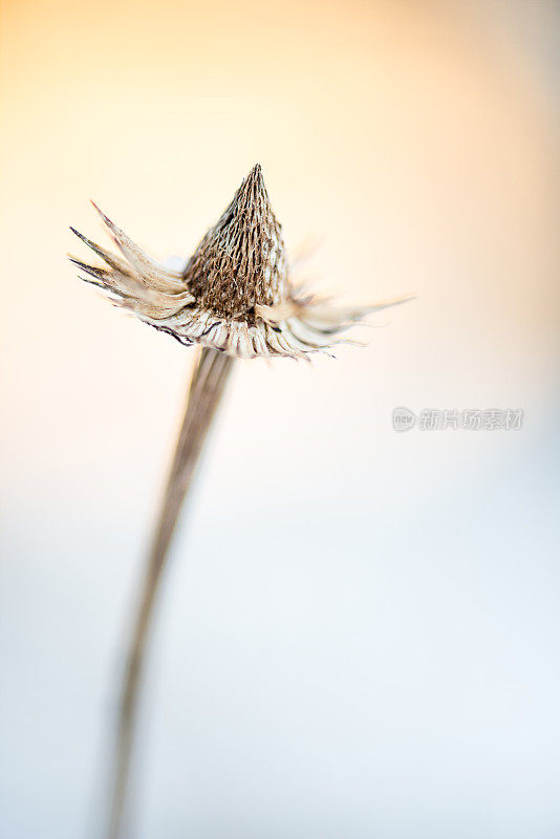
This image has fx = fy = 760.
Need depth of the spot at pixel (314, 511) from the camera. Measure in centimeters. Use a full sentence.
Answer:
The distance between the lens and the spot at pixel (314, 511) is 7.3 cm.
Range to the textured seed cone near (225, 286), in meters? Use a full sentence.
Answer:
Looking through the camera, the textured seed cone near (225, 286) is about 0.067 m away.
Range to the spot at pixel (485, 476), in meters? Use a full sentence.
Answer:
The spot at pixel (485, 476) sits 0.076 m from the camera.
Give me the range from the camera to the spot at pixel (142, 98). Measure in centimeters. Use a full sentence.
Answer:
The distance between the lens and the spot at pixel (142, 98) is 6.6 cm.
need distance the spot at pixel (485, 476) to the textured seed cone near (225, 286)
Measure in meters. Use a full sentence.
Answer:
Taking depth into account, the spot at pixel (485, 476) and the textured seed cone near (225, 286) are 0.032 m apart.
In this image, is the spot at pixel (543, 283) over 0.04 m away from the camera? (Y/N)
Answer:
Y
